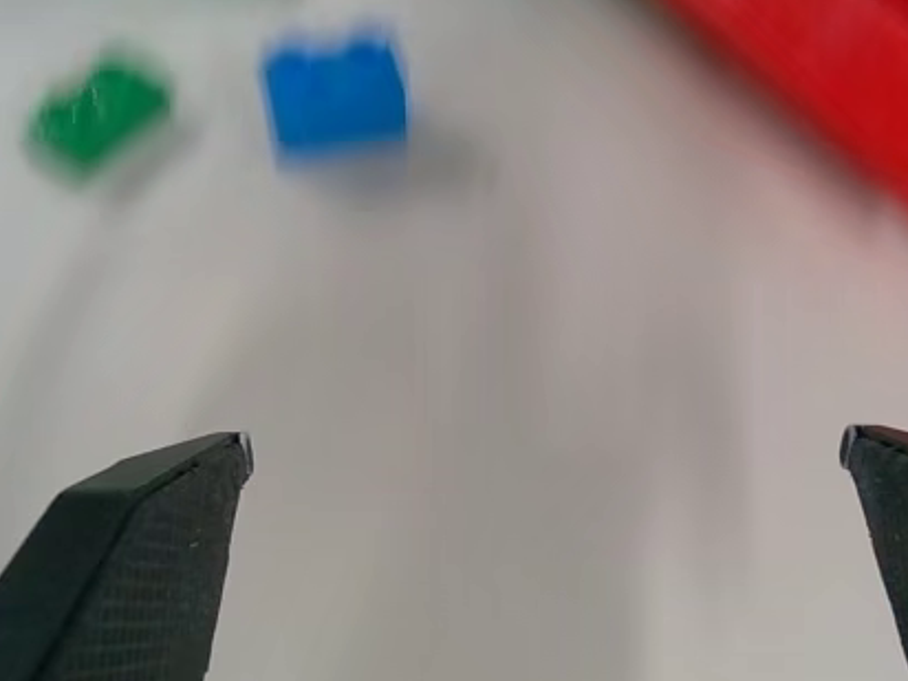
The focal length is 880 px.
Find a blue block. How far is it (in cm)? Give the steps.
Pixel: (336, 93)
Opposite edges: (264, 104), (406, 84)
Apparent size = √((406 - 264)² + (104 - 84)²) = 143 px
Physical size ≈ 3.3 cm
Distance = focal length · physical size / apparent size = 880 · 3.3 / 143 = 20.3 cm
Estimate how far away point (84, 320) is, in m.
0.20
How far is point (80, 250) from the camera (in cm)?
20.7
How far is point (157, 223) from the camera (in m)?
0.21
